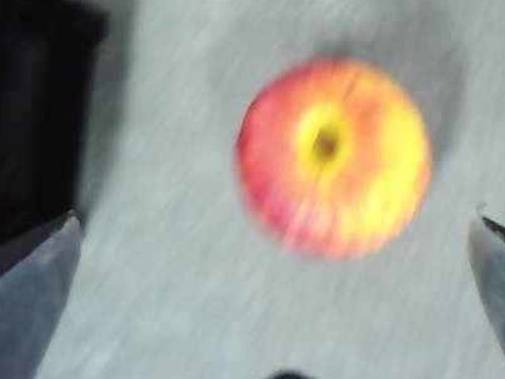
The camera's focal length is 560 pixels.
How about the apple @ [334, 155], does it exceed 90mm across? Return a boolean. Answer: false
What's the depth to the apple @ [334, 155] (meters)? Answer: Close to 0.195m.
